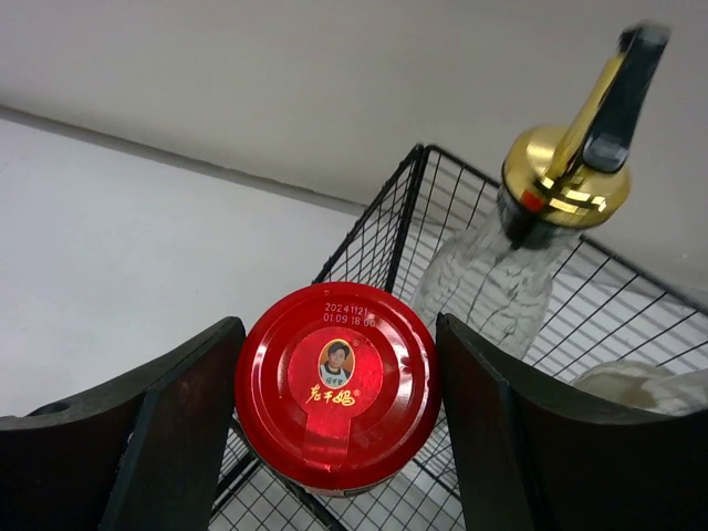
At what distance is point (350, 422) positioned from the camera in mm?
126

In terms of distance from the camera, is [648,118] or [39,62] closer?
[648,118]

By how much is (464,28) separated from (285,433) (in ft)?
1.08

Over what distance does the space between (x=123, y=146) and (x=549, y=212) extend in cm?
55.8

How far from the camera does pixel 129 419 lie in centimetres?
7.4

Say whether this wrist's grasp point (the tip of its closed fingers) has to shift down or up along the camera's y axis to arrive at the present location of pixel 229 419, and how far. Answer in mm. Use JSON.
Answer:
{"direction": "down", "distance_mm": 26}

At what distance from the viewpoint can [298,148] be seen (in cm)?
48.2

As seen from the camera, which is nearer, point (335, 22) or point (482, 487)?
point (482, 487)

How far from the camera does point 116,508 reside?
0.227ft

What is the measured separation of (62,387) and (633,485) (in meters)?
0.44

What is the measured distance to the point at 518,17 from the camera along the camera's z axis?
0.32m

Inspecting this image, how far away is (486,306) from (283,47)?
324mm

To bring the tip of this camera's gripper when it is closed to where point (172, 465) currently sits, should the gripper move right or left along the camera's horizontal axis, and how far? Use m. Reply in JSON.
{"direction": "left", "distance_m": 0.033}

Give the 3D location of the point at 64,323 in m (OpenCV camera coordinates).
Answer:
(-0.275, 0.052, 0.408)

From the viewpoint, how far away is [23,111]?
1.840 feet

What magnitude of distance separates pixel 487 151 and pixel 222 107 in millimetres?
278

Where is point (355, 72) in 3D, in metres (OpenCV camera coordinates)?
(0.000, -0.176, 0.390)

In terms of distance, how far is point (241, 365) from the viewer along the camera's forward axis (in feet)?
0.44

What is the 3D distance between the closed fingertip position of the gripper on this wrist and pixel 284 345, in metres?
0.02

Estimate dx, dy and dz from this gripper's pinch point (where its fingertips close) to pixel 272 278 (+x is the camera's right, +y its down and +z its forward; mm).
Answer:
(-80, -9, 300)

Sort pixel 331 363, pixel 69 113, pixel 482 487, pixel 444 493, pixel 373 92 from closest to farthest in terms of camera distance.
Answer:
pixel 482 487 < pixel 331 363 < pixel 444 493 < pixel 373 92 < pixel 69 113

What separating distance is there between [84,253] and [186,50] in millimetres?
231

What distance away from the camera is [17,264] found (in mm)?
438

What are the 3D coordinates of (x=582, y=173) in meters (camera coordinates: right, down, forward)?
(0.060, -0.025, 0.116)

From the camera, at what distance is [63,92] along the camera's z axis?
51.3 centimetres

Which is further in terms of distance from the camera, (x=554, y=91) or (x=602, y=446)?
(x=554, y=91)

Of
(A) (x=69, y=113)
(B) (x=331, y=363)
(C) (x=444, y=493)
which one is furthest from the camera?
(A) (x=69, y=113)
